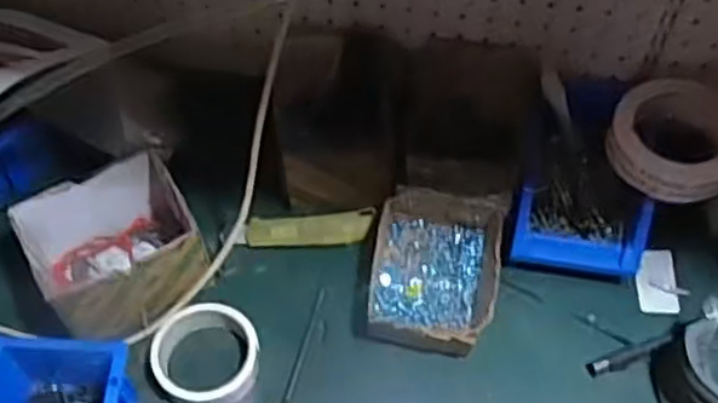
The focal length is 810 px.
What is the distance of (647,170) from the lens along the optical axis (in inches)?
27.49

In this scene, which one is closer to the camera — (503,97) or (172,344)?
(172,344)

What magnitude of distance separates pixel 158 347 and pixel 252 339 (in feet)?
0.271

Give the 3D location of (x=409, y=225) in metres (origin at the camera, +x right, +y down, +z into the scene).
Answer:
(0.048, 0.025, 0.776)

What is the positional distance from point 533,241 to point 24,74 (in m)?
0.460

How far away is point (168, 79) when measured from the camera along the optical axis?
813mm

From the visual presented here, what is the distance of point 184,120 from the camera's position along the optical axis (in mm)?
826

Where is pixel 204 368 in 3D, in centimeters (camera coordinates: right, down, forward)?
(-14.4, 15.5, 72.9)

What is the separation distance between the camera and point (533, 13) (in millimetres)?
746

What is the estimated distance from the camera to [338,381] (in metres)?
0.711

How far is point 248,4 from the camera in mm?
802

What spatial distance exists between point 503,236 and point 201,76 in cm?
34.2

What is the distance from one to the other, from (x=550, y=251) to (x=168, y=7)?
17.68 inches

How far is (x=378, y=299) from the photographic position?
2.384 feet

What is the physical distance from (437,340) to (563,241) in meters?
0.157

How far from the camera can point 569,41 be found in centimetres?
76.2

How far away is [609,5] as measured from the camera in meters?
0.725

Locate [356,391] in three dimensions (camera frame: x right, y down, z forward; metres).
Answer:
(-0.002, 0.171, 0.709)

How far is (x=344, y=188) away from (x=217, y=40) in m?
0.200
